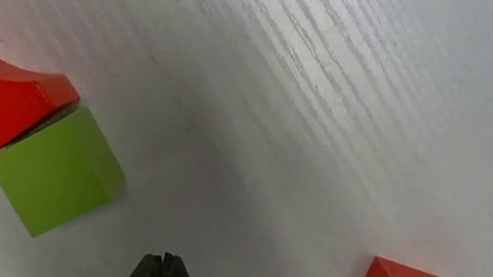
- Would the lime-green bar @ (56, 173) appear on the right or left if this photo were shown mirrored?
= right
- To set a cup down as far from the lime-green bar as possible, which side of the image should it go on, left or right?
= right
